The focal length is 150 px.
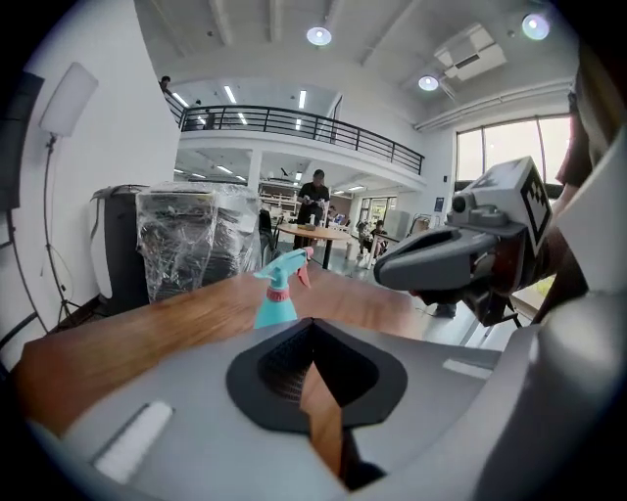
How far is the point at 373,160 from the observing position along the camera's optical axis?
11.403ft

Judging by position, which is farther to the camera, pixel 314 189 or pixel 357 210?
pixel 357 210

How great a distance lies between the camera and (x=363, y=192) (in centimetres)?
535.6

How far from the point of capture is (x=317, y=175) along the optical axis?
213.0 cm

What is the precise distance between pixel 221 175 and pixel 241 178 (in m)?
0.823

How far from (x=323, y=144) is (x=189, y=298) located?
4005 mm

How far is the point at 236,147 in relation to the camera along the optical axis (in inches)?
119.34

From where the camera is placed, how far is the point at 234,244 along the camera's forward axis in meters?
0.591

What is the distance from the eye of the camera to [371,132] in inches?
132.59

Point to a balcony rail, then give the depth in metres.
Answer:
[294, 121], 3.195 metres

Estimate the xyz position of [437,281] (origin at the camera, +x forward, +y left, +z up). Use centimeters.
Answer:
(8.5, -8.7, -2.5)

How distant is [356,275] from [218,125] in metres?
4.999

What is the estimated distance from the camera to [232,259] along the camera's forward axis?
59.2 cm

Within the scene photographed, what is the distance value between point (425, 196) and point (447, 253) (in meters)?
5.251

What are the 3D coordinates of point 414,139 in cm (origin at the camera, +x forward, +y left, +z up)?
(354.5, -323.0, 340.1)

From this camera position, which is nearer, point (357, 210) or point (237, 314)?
point (237, 314)

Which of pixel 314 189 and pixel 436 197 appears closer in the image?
pixel 314 189

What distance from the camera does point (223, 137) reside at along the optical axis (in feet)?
9.445
